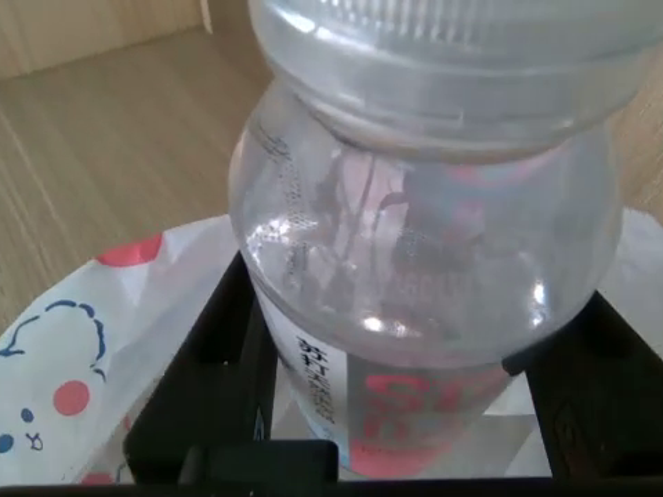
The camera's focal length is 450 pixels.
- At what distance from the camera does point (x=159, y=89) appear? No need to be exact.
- 385 mm
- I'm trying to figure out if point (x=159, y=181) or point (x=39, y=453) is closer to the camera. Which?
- point (x=39, y=453)
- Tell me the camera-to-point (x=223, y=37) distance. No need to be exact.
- 439 mm
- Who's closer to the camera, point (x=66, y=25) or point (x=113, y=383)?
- point (x=113, y=383)
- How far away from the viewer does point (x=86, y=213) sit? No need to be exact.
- 304 mm
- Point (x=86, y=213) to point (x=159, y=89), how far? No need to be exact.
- 140 mm
